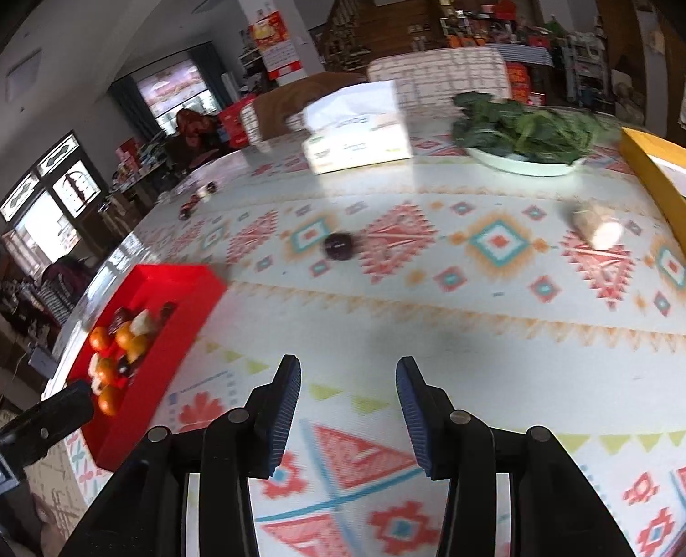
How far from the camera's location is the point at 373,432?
13.9 centimetres

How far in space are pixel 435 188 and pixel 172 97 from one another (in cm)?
656.0

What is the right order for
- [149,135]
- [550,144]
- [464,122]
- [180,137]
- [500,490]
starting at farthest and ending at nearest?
[149,135], [180,137], [464,122], [550,144], [500,490]

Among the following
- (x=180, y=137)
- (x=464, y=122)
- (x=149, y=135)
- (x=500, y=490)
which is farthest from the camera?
(x=149, y=135)

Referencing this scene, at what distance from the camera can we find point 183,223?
494 millimetres

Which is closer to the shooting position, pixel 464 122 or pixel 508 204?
pixel 508 204

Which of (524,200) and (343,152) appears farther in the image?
(343,152)

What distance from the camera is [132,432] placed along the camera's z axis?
171 mm

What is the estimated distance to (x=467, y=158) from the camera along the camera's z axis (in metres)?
0.305

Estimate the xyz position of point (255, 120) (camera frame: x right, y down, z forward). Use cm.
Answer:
(-32.8, -59.4, 89.0)

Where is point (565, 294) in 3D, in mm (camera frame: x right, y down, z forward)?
(154, 9, 149)

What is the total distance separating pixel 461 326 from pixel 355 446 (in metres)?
0.098

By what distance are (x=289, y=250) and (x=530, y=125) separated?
0.983 ft

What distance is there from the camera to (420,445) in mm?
73

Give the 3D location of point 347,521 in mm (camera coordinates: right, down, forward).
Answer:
(2, 128, 106)

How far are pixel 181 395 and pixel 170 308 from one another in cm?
9.8

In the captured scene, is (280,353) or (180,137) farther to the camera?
(180,137)

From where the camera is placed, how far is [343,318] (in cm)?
20.4

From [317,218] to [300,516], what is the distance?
28.3 cm

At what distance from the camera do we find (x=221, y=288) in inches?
10.80

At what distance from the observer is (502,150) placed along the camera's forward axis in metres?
0.252

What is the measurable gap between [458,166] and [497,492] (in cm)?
32.3

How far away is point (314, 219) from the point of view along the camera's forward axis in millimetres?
311
